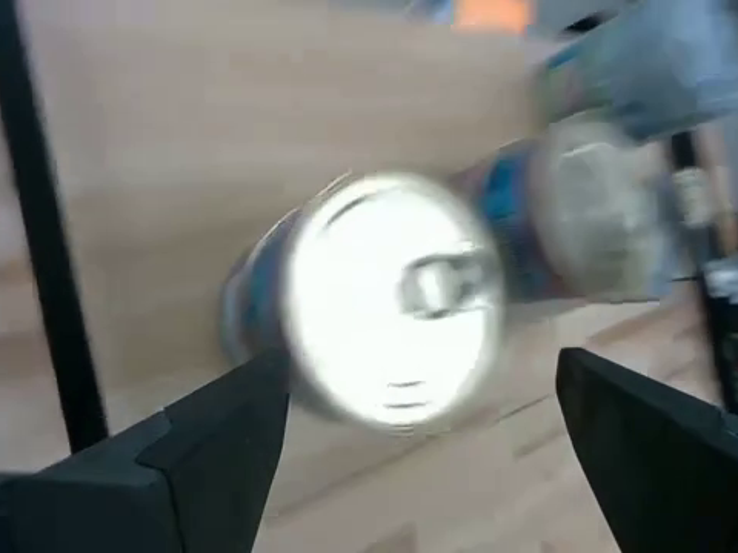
[INFO] the point at <437, 363> depth (from camera): 15.9 cm
[INFO] the point at <578, 94>/the point at <132, 421> farther from lens: the point at <578, 94>
[INFO] camera distance the point at <348, 489> minus the point at <640, 79>: 10.6 cm
[INFO] the point at <445, 79> z-depth: 29.9 cm
[INFO] camera-to-point at <626, 154> distance: 24.1 cm
[INFO] Euclidean the point at <132, 421>–the point at <348, 489>: 24.0 cm
